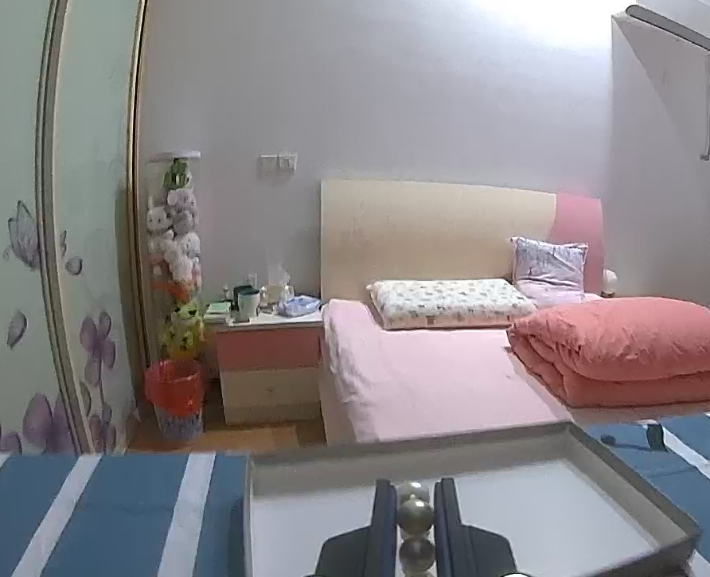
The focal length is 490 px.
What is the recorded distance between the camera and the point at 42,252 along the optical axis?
4.214ft

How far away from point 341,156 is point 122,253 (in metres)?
1.080

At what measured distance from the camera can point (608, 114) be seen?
7.718ft

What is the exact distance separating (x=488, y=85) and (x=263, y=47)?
1.104 m

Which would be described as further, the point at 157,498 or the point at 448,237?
the point at 448,237

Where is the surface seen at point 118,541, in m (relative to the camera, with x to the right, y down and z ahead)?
(-0.197, 0.190, 0.320)

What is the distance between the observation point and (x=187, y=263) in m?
2.018

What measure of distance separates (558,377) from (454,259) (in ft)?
3.443

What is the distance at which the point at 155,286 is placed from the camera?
6.770 ft

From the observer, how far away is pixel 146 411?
2.085 meters

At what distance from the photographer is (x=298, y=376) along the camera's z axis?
6.641 ft

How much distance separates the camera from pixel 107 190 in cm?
181.5

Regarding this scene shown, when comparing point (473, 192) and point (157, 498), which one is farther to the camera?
point (473, 192)

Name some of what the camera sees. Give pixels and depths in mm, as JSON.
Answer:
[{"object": "pink bed", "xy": [458, 366], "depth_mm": 1524}, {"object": "grey tray", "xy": [641, 493], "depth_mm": 338}]

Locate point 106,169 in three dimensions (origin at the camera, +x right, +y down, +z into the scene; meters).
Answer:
(-1.013, -0.516, 1.776)

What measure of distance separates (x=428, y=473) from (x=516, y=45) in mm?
2441

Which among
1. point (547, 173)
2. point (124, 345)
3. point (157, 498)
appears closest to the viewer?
point (157, 498)

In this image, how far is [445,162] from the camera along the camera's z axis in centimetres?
230.6
